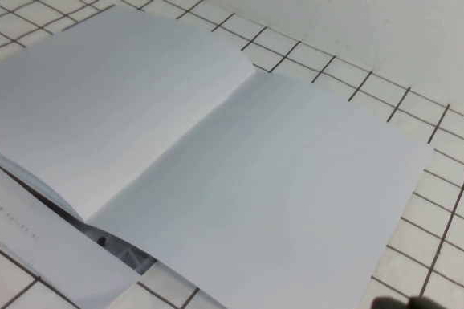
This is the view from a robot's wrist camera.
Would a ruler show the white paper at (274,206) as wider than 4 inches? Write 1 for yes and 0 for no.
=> 1
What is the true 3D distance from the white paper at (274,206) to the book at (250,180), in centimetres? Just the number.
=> 3.5
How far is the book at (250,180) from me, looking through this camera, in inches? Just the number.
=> 17.4
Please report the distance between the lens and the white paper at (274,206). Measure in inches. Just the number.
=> 16.7
